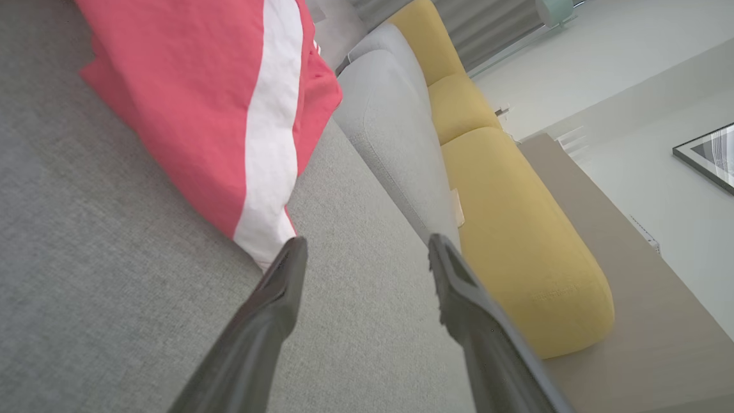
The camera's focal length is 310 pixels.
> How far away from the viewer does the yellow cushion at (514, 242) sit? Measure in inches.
37.5 in
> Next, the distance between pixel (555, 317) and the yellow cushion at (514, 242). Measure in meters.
0.240 m
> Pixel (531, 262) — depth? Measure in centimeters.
86.3 cm
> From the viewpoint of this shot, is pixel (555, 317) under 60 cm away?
no
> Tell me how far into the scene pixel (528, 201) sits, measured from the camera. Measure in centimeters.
105.8 cm
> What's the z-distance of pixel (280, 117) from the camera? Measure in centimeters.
19.8 cm
